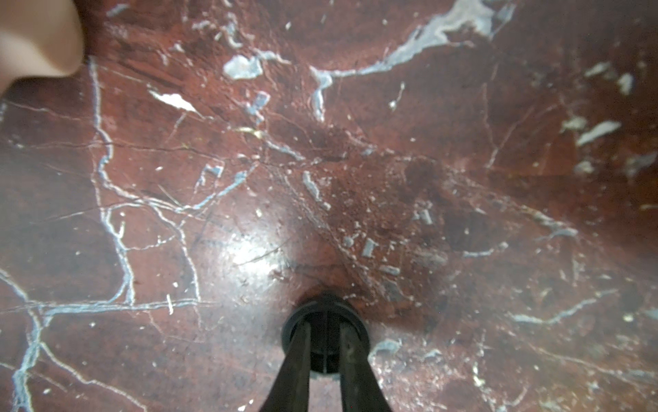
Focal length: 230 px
fingers-to-small black plug at (326, 314) vertical offset, gripper frame (mm; positive means up) = +8
